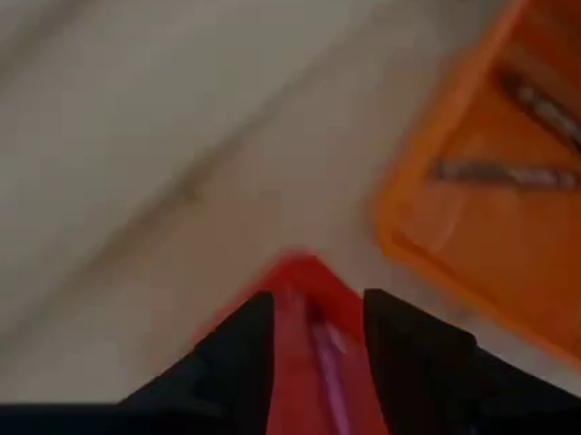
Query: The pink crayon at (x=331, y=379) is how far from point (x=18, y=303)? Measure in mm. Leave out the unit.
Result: 133
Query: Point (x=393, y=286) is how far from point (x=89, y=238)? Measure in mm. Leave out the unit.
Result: 136
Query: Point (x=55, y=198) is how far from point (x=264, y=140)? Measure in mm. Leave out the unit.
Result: 88
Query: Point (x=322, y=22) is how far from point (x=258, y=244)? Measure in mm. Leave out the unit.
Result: 98
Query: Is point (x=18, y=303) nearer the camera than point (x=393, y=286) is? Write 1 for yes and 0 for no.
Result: 1
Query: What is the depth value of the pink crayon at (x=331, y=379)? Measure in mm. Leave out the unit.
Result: 188
